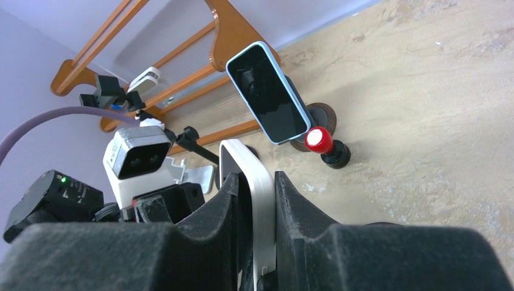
**In a largest-first ranking, would it be wrong to place the phone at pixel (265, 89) ahead of the red knob?**
no

**Is it a mistake to think the phone is smaller in real life than the red knob?**
yes

